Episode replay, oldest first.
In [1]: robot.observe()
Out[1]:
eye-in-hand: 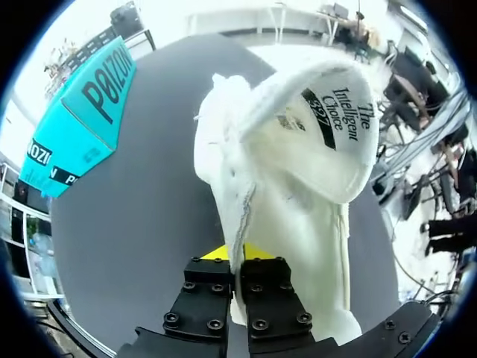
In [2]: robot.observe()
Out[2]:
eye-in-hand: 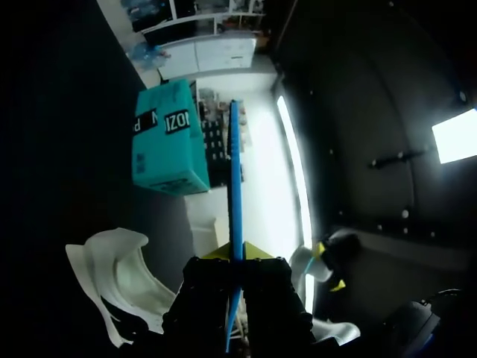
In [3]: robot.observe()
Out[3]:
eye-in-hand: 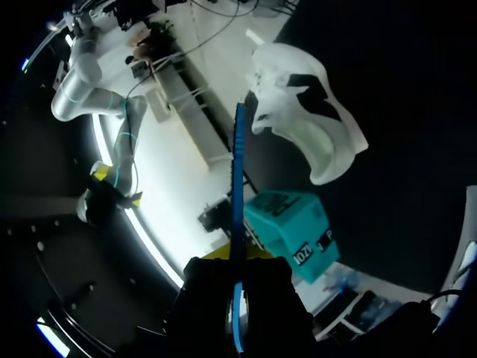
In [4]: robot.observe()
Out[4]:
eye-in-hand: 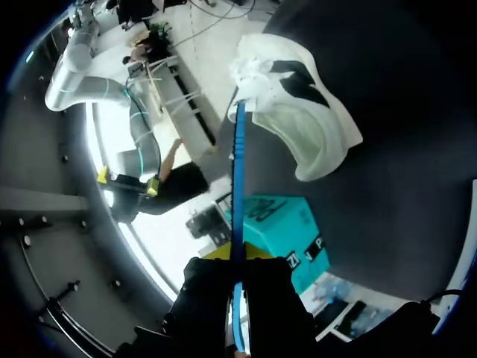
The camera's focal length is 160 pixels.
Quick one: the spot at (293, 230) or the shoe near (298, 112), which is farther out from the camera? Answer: the spot at (293, 230)
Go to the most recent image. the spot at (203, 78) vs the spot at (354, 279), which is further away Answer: the spot at (203, 78)
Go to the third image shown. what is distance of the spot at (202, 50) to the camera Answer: about 180.2 centimetres
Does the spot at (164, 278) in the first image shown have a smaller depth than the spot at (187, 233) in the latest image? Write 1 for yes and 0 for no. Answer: 1
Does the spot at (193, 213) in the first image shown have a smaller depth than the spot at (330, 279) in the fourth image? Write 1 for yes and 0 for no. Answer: 1
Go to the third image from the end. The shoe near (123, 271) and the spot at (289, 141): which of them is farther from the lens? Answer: the spot at (289, 141)
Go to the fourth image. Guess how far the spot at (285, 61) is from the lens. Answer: about 17.4 centimetres
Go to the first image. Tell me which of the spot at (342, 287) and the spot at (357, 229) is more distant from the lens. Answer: the spot at (357, 229)
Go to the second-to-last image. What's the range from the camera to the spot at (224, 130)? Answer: about 317.1 centimetres
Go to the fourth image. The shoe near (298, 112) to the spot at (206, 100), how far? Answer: about 284.6 centimetres
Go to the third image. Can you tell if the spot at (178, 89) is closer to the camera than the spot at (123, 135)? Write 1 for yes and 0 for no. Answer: 0
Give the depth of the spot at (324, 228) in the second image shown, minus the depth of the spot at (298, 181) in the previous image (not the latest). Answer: 252.0 centimetres
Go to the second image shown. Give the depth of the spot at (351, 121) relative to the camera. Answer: about 206.9 centimetres
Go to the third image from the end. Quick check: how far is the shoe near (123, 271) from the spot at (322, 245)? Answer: about 36.7 centimetres
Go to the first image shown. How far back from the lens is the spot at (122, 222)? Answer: about 17.8 centimetres
